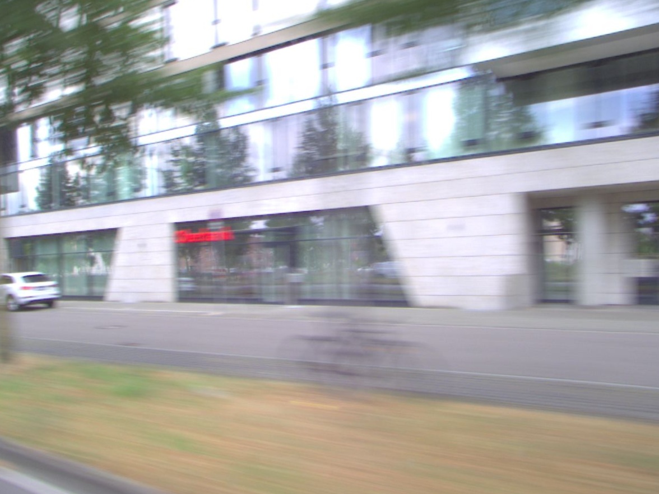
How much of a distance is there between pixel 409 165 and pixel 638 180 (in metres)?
6.87

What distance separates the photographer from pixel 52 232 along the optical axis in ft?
97.5

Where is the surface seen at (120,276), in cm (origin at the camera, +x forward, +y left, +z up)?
(2669, 1028, -140)

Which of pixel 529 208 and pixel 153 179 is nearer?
pixel 529 208

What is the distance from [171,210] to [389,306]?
11361 mm

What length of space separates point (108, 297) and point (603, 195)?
874 inches

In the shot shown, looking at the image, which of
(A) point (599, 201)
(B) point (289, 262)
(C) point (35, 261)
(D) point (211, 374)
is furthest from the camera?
(C) point (35, 261)

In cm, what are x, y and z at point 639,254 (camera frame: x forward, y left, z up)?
(2066, -1141, -28)

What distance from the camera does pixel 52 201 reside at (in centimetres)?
2999

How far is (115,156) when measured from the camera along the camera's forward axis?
1073 cm

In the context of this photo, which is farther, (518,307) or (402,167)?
(402,167)

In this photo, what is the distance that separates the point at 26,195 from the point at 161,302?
12.8 meters

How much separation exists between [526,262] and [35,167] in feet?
88.4

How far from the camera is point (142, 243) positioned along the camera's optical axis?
84.9ft

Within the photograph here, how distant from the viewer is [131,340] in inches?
513

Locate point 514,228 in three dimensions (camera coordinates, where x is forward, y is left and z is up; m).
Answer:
(17.04, -5.65, 0.53)

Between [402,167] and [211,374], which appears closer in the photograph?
[211,374]

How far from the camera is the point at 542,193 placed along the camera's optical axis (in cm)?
1708

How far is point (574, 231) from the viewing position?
18341 millimetres

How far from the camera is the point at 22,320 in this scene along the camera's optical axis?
18.6m

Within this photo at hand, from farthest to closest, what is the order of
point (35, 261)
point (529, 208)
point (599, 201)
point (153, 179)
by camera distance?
point (35, 261) → point (153, 179) → point (529, 208) → point (599, 201)

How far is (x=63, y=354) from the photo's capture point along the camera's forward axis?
34.7ft

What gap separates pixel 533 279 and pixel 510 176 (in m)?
3.77
